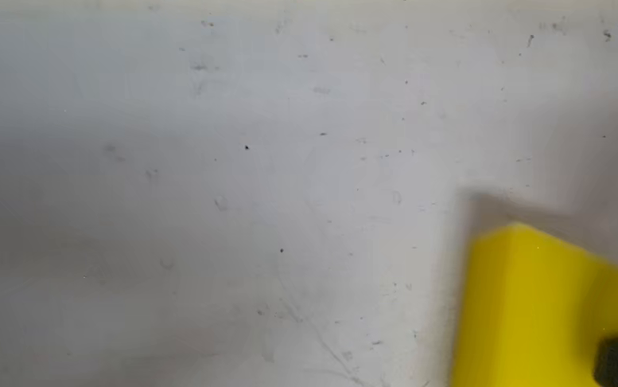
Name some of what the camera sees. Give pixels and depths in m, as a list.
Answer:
- foam (549, 349): 0.175 m

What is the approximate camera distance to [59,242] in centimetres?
16.1

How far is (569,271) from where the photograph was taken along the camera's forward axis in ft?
0.609

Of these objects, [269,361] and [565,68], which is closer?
[269,361]

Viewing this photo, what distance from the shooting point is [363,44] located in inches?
8.49

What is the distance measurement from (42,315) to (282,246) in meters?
0.071

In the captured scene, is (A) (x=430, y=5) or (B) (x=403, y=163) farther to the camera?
(A) (x=430, y=5)

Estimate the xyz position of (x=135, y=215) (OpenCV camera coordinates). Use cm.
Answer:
(-5.1, 0.8, 17.0)

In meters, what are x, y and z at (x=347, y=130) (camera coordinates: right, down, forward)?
(0.016, -0.020, 0.203)

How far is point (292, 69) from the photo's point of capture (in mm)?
202

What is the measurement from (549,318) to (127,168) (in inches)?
5.78

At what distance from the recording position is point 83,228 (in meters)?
0.164

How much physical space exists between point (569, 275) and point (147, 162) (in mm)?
149

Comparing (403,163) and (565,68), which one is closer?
(403,163)

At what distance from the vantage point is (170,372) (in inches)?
6.30

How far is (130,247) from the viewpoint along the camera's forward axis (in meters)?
0.167

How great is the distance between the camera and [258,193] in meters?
0.185

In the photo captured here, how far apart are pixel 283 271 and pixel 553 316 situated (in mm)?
97
